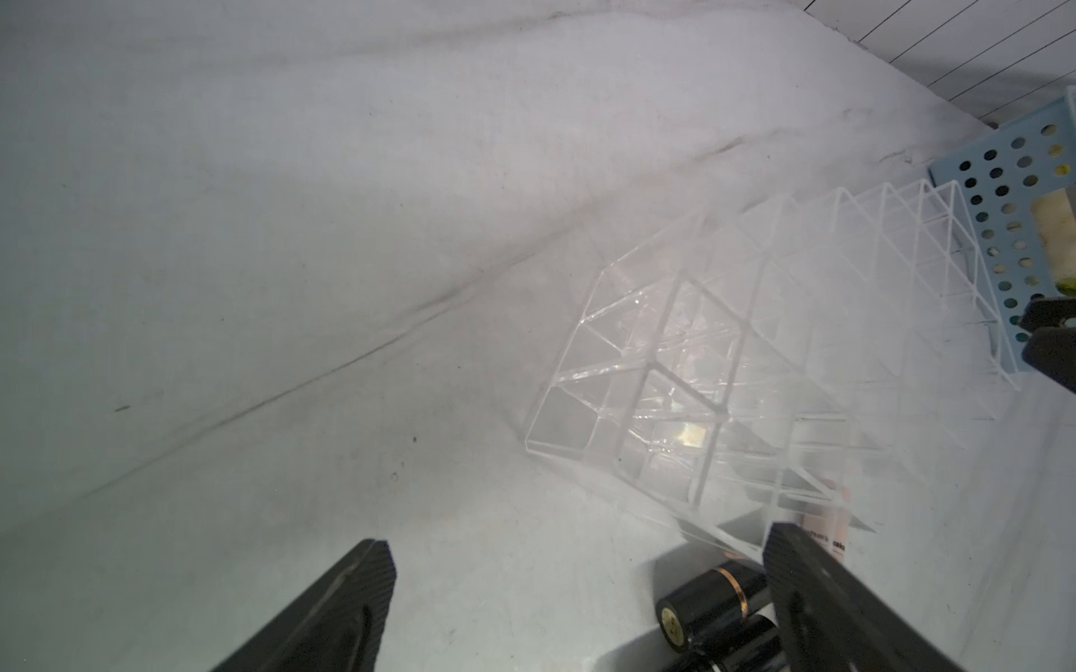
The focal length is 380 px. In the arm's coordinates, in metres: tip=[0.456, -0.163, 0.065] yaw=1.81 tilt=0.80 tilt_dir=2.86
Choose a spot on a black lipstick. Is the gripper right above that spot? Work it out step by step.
Black lipstick: at (710, 600)
Going straight down, the gripper lands at: (498, 511)
Gap right in the image ≈ 0.086 m
Gap up in the image ≈ -0.036 m
Image right, in the arm's axes = (cos(yaw), sin(yaw)) = (cos(1.81), sin(1.81)) = (-0.237, 0.972)
Image up, in the arm's axes = (-sin(yaw), cos(yaw)) = (-0.972, -0.237)
Move = gap right × image right + gap up × image up = 0.086 × (-0.237, 0.972) + (-0.036) × (-0.972, -0.237) = (0.015, 0.092) m
Target = tip + move = (0.456, -0.163) + (0.015, 0.092) = (0.471, -0.071) m
Distance to move = √(0.015² + 0.092²) = 0.093 m
Lined up (within 0.02 m)? 0.093 ≥ 0.02, so no
